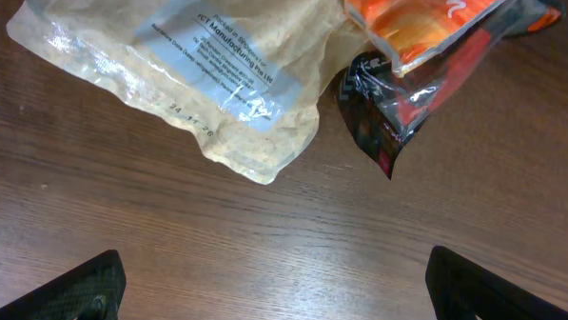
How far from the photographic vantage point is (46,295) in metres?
0.065

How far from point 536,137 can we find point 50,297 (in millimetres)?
297

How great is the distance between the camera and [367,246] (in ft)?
0.781

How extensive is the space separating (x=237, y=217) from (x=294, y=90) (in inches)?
3.88

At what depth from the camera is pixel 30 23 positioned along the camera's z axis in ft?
0.403

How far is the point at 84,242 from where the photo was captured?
0.634 feet

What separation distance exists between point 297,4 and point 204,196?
0.125 m

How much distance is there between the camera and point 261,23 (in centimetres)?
13.6

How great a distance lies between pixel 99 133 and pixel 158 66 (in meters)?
0.069

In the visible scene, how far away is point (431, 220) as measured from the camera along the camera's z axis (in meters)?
0.241

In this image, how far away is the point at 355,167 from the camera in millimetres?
213

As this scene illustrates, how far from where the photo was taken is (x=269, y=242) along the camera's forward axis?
220 mm

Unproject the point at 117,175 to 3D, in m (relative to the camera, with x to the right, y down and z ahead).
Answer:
(-0.100, 0.009, 0.183)

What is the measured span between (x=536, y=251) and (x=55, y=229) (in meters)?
0.378

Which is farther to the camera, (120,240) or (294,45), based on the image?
(120,240)

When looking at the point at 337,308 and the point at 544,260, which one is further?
the point at 544,260

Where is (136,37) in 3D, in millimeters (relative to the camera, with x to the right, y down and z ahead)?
(-63, -52, 128)

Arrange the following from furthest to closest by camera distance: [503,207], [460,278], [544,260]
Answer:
[544,260]
[503,207]
[460,278]

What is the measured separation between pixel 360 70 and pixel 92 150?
15.8cm

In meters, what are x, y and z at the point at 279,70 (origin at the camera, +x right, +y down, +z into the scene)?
(-0.002, -0.042, 0.146)

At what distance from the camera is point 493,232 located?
0.849 feet

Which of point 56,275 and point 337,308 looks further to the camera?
point 337,308

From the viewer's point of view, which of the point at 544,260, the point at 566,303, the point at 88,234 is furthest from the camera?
the point at 566,303
